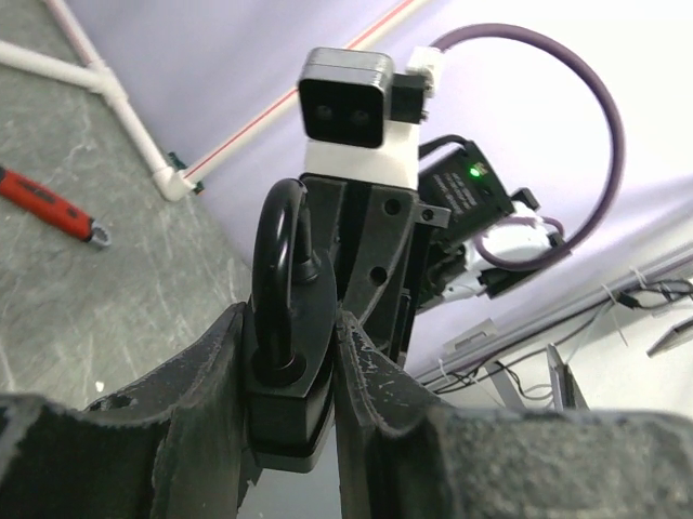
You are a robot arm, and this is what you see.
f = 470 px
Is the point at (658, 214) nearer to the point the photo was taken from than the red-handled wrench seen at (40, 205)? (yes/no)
No
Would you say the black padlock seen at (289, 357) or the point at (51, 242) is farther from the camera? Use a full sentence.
For the black padlock seen at (289, 357) versus the point at (51, 242), the deeper object is the point at (51, 242).
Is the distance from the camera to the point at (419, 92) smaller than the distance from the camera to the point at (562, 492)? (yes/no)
No
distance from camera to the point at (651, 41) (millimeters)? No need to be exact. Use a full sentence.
The range from the camera to the point at (651, 41) is 768 millimeters.
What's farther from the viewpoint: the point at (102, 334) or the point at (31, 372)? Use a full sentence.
Comparing the point at (31, 372) and the point at (102, 334), the more distant object is the point at (102, 334).
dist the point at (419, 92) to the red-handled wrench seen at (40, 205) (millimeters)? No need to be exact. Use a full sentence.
The straight-line distance between the point at (419, 92) and the red-handled wrench seen at (40, 205) is 407 millimeters.
